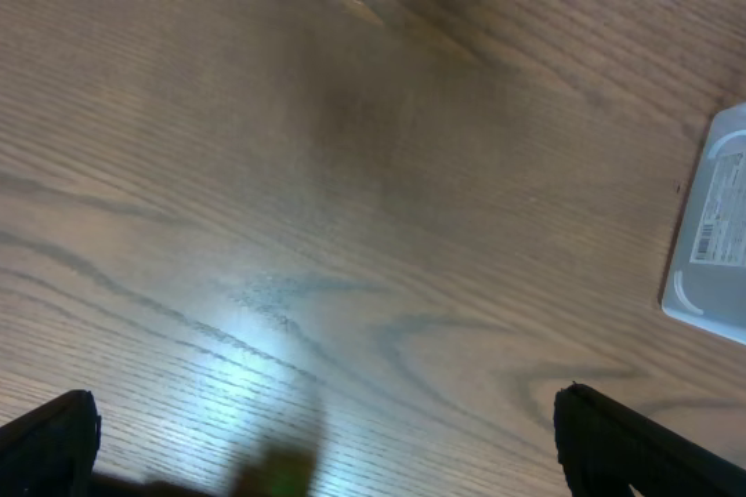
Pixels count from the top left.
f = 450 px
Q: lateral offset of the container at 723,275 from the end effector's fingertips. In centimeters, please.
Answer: 24.3 right
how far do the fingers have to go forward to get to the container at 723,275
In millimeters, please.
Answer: 176
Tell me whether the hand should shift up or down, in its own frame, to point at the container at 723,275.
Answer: down
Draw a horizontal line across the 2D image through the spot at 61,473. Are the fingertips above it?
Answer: yes
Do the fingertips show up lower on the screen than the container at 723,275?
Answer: yes
